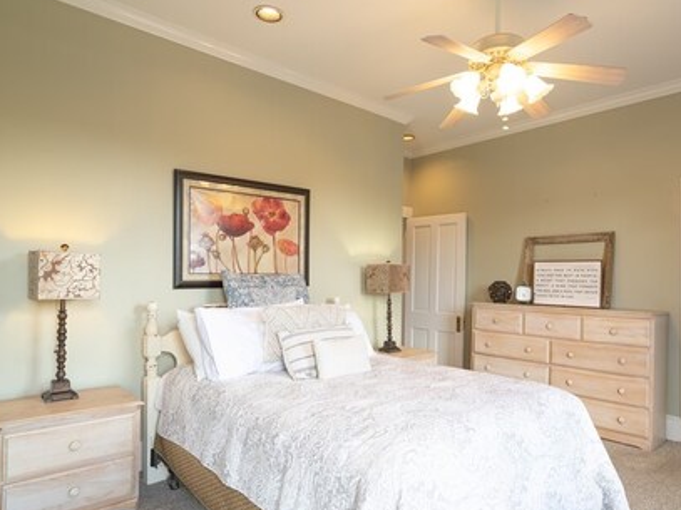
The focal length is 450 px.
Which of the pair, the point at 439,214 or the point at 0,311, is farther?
the point at 439,214

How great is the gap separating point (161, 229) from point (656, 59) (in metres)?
3.56

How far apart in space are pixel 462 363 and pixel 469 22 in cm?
325

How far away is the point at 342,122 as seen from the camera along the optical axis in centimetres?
392

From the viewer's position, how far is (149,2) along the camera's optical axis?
2.73 m

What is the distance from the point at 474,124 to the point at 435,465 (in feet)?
12.9

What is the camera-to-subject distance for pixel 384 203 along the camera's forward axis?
4225 millimetres

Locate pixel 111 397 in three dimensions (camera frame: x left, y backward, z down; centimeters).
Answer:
(119, -239, 75)

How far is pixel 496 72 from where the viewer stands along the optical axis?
2.11 metres

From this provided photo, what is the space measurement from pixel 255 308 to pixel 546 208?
2991 mm

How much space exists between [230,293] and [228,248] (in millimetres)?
357

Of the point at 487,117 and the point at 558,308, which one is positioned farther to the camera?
the point at 487,117

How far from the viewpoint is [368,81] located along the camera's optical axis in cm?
366

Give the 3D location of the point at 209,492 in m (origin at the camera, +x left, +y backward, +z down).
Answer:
(0.63, -2.19, 1.16)

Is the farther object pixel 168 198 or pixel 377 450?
pixel 168 198

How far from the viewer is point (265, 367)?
262 cm

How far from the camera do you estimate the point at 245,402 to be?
2072mm

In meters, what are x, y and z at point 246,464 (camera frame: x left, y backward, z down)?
(0.38, -1.84, 0.86)

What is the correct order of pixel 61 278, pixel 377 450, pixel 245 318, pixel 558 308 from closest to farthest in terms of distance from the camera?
pixel 377 450 → pixel 61 278 → pixel 245 318 → pixel 558 308

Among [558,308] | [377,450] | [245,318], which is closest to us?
[377,450]

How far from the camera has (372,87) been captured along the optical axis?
3781 mm

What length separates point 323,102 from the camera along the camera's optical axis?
12.5 feet

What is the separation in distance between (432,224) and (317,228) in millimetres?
1947
